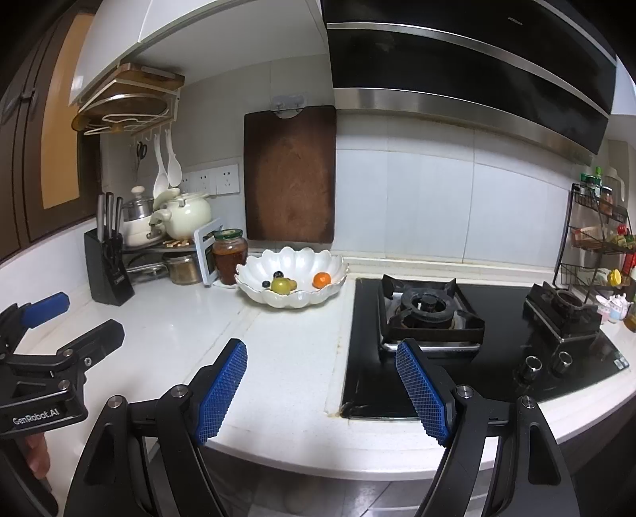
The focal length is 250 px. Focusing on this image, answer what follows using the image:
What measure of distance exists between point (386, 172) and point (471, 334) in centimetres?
46.4

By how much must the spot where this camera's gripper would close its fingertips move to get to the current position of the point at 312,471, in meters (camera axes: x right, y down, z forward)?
(-0.012, 0.207, 0.100)

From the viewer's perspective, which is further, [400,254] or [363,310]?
[400,254]

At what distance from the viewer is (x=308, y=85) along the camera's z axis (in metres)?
0.540

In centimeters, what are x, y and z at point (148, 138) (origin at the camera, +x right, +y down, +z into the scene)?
(-56.9, -44.4, 56.7)

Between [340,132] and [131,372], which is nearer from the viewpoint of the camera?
[131,372]

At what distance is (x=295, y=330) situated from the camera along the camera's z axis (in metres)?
0.482

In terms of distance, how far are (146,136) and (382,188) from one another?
78.8 cm

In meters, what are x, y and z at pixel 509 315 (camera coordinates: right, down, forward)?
(0.468, 0.106, 0.472)

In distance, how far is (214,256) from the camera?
62.8cm

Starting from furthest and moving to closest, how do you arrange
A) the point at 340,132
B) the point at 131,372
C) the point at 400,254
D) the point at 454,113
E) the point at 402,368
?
the point at 400,254
the point at 340,132
the point at 454,113
the point at 131,372
the point at 402,368

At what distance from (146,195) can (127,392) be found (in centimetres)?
61.7

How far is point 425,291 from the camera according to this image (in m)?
0.515

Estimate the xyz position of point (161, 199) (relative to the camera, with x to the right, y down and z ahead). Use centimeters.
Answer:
(-46.3, -21.6, 58.0)

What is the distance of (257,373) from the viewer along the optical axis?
37.0 centimetres

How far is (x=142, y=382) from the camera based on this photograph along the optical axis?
0.316 meters

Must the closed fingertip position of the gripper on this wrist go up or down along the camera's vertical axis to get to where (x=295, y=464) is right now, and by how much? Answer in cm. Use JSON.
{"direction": "down", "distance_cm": 19.5}

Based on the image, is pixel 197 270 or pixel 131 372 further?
pixel 197 270

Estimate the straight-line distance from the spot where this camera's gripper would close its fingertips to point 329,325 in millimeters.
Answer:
374

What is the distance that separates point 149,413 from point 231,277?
2.028 ft

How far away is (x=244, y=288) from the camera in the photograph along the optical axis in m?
0.529

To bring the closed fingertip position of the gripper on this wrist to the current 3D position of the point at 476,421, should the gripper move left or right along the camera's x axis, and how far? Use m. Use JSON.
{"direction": "right", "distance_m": 0.048}

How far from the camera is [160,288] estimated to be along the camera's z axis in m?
0.642

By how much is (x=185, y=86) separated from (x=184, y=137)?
205 mm

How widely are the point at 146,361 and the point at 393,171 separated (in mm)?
743

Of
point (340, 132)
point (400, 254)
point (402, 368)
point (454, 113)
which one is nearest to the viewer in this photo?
point (402, 368)

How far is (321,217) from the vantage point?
0.666 meters
